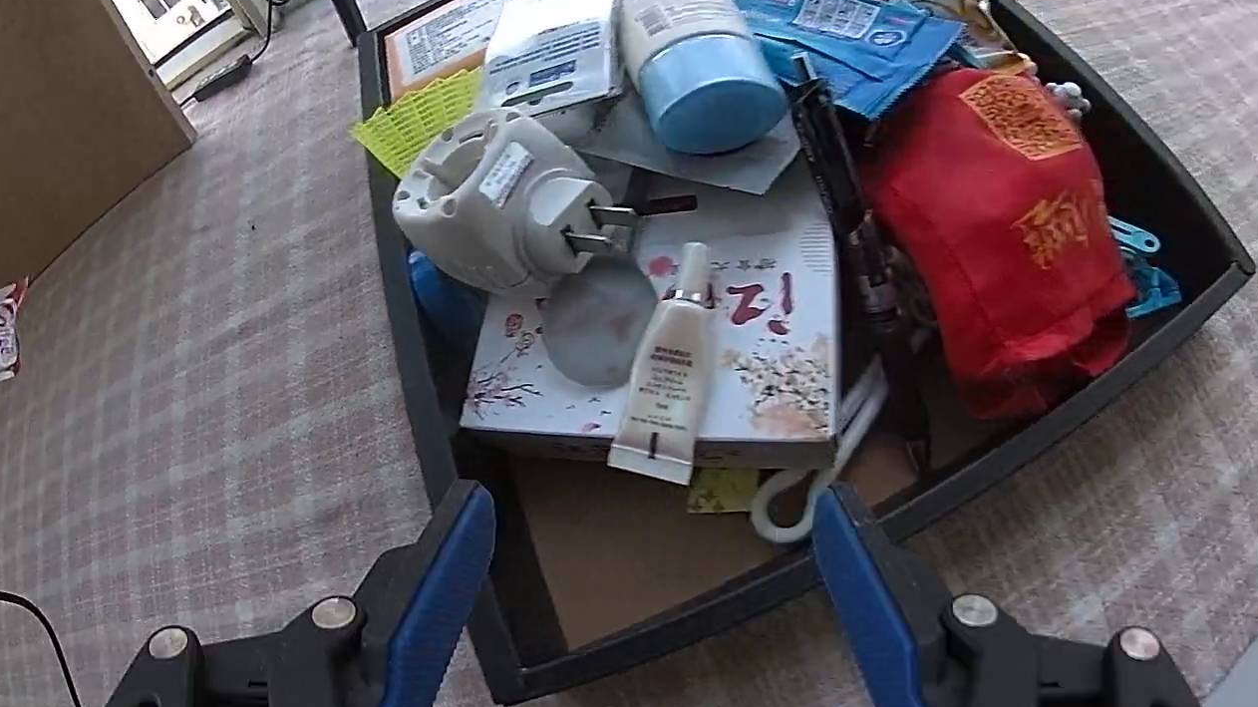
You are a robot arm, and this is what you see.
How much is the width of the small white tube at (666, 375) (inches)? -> Just about 0.9 inches.
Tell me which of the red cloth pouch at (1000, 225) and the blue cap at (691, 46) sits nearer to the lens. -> The red cloth pouch is in front.
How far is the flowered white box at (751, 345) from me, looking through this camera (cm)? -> That's 17.3 centimeters.
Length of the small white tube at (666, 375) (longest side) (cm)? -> close to 6.7 centimeters
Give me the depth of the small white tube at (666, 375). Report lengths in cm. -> Estimated at 17.1 centimeters.
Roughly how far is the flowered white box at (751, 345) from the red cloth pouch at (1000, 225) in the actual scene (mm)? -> roughly 81 millimeters
